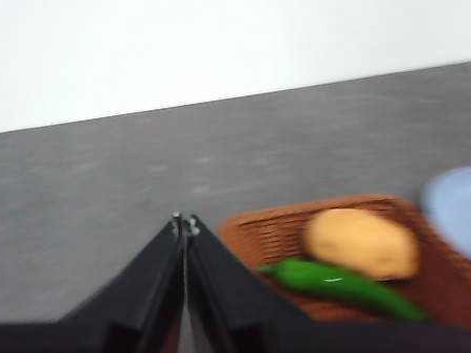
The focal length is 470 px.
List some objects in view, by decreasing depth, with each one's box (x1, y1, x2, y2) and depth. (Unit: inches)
1. green vegetable: [257, 258, 428, 319], 16.4 in
2. yellow potato: [305, 208, 419, 280], 16.2 in

